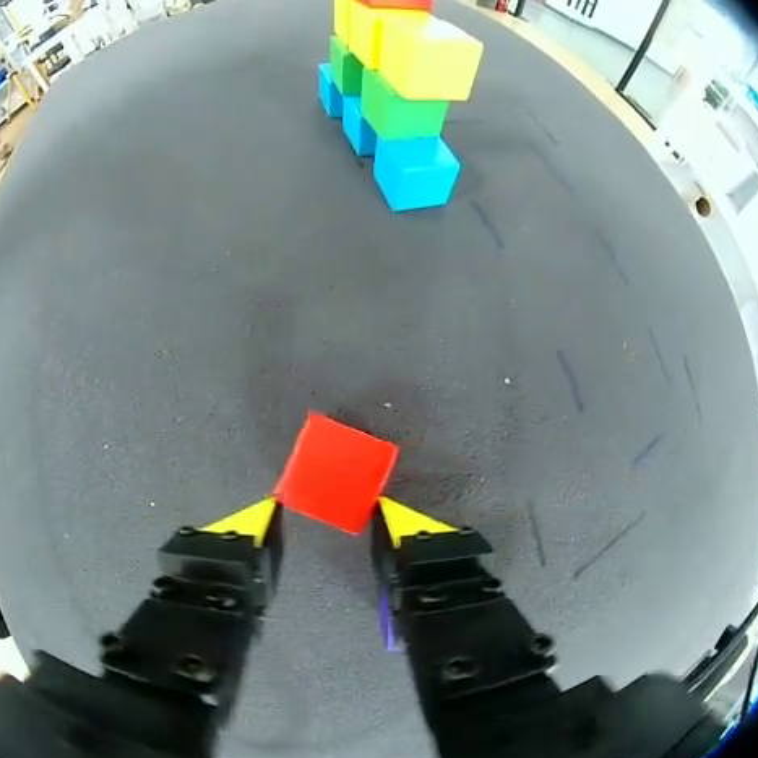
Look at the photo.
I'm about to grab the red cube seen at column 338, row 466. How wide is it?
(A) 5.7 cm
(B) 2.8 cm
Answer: B
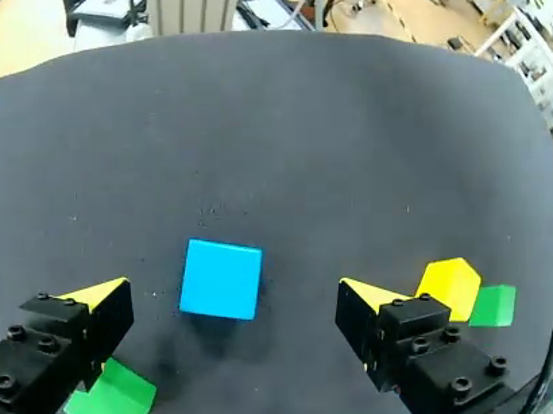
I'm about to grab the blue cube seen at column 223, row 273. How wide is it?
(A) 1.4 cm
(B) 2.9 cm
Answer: B
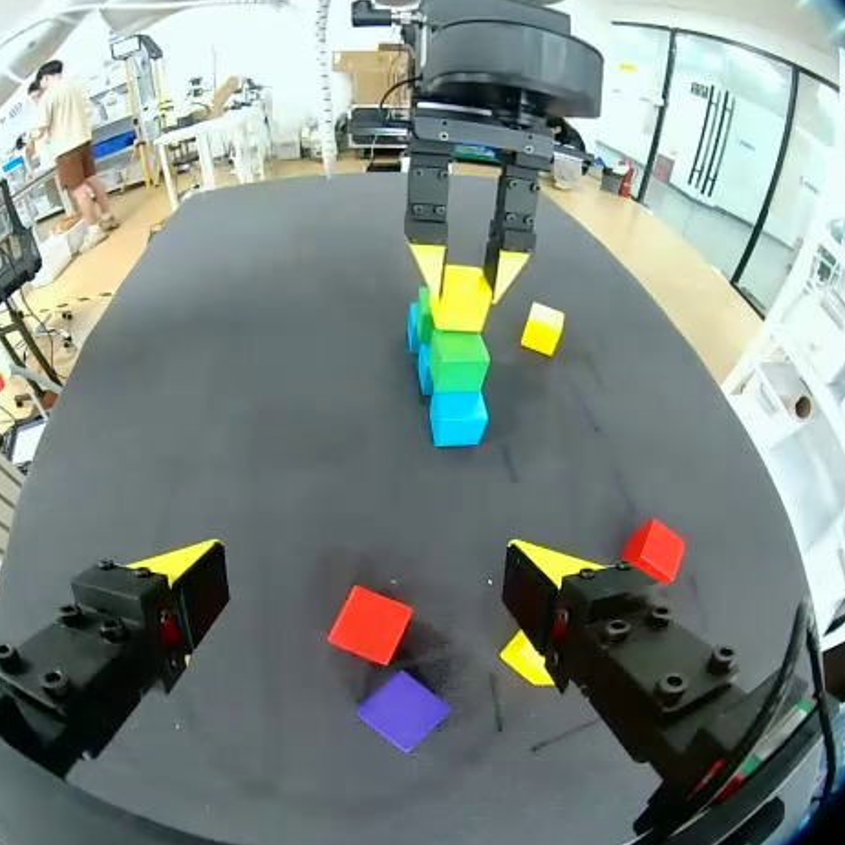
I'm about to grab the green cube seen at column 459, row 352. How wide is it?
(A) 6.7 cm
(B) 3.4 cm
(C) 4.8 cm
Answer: B
